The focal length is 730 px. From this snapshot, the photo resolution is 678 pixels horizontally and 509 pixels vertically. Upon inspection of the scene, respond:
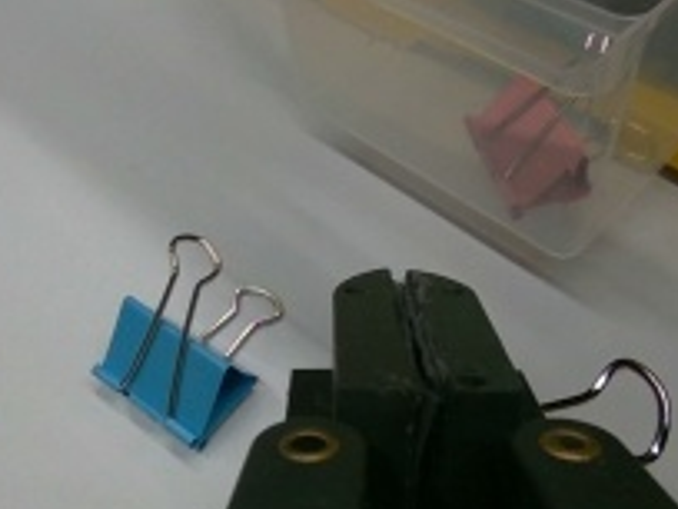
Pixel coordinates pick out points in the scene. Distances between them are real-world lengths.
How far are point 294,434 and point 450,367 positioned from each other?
21 millimetres

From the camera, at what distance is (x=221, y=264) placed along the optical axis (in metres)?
0.243

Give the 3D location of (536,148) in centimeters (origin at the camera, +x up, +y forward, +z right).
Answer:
(2.7, 18.3, 5.0)

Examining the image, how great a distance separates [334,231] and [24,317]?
10.6 cm

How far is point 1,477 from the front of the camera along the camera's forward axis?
19.8 centimetres

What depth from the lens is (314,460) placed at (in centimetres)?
6.9

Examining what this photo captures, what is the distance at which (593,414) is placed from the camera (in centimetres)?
19.9

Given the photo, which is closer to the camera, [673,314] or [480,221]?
[673,314]

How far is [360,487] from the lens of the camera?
0.214 ft

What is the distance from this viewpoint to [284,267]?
242mm

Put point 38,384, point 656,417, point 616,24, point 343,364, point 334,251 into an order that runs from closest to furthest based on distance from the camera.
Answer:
point 343,364 < point 616,24 < point 656,417 < point 38,384 < point 334,251

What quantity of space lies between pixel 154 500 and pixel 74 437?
0.033 metres

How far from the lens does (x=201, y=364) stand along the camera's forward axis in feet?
0.638

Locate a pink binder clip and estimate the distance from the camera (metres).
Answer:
[533,141], 0.182 metres

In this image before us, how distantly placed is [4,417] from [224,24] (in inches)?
8.06

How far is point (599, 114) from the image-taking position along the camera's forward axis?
0.538 feet

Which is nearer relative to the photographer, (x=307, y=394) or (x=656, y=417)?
(x=307, y=394)

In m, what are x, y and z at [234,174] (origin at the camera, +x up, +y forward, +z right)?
(0.030, 0.272, -0.039)
